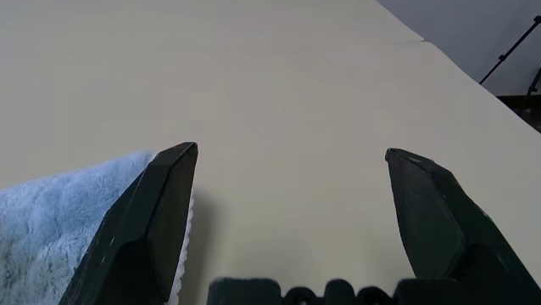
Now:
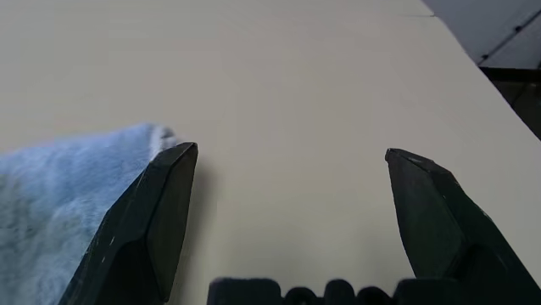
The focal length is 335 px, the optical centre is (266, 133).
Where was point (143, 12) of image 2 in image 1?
[138, 53]
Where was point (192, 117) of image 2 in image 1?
hidden
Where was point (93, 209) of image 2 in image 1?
[83, 246]
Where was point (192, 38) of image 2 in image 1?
[187, 74]
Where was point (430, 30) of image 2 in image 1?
[424, 52]
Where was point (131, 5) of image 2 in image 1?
[125, 48]
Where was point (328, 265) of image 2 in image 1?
hidden
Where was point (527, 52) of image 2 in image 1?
[515, 79]
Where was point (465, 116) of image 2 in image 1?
[475, 129]
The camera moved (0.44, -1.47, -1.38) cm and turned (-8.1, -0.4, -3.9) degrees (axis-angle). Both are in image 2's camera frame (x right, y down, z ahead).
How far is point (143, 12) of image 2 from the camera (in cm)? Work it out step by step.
Same point in image 1: (138, 53)
Lens distortion: small
Without the rotation = (138, 53) rotated by (8.1, 0.4, 3.9) degrees = (142, -8)
Parallax in y = -8 − 12 = -20 px
Pixels from centre = -8 − 133 = -141 px
Depth = (focal length × move down − pixels from centre × move ahead) ÷ parallax = (335 × (-1.47) − (-141) × (-1.38)) ÷ (-20) = (-492.45 − 194.58) ÷ (-20) = -687.03 ÷ (-20) = 34.4 cm
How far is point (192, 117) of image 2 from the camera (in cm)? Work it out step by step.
Same point in image 1: hidden, so can't triangulate
Depth ≈ 24.7 cm
